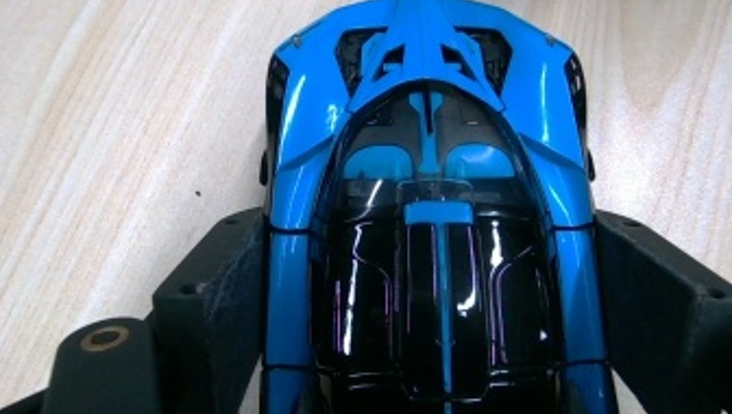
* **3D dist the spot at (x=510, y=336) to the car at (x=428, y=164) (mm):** 32
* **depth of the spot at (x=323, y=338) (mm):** 74
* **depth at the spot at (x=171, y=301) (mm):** 62
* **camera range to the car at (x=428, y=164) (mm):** 83
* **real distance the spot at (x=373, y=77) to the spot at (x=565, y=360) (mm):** 59
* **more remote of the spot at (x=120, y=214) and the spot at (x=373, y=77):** spot at (x=120, y=214)
